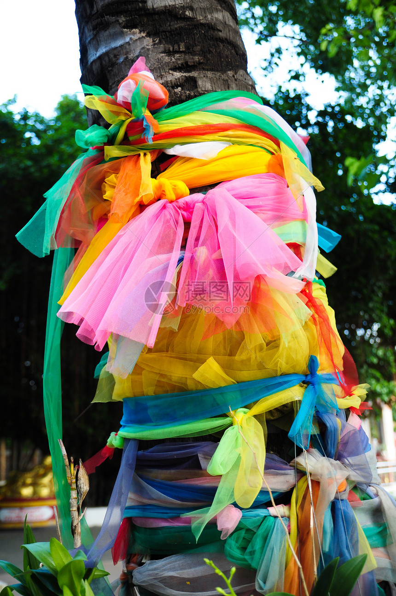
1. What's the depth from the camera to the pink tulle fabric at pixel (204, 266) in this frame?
1.37 metres
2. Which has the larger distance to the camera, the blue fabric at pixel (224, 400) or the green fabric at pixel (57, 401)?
The green fabric
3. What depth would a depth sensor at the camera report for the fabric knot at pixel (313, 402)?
1.43 metres
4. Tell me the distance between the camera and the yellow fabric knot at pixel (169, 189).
1.47 metres
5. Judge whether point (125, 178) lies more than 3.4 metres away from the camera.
No
